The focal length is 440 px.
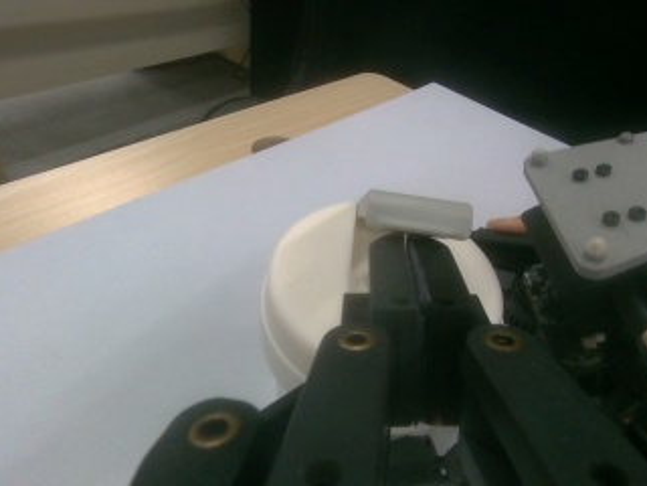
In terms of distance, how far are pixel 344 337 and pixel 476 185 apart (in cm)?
36.4

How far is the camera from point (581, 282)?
4.80 inches

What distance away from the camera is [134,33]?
57.43 inches

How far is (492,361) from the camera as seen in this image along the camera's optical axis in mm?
66

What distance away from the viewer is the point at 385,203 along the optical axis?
10.7cm

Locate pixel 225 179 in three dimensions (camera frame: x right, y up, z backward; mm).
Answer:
(-80, 53, -372)

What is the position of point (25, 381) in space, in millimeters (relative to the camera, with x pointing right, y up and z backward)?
(-150, -70, -235)

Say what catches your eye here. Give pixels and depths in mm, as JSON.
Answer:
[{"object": "lid", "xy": [324, 268], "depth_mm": 142}, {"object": "small translucent handle", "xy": [415, 213], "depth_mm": 107}]

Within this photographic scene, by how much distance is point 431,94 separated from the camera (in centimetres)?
54.4

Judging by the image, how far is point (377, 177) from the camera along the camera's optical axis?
39.4cm

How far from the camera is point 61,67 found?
1356 mm

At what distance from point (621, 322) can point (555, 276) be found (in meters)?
0.023

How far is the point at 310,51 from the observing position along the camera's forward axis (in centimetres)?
138.2

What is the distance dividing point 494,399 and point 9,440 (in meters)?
0.238

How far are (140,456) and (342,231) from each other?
149mm

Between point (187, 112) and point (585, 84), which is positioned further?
point (187, 112)

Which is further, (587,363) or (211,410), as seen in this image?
(587,363)

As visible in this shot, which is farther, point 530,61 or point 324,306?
point 530,61
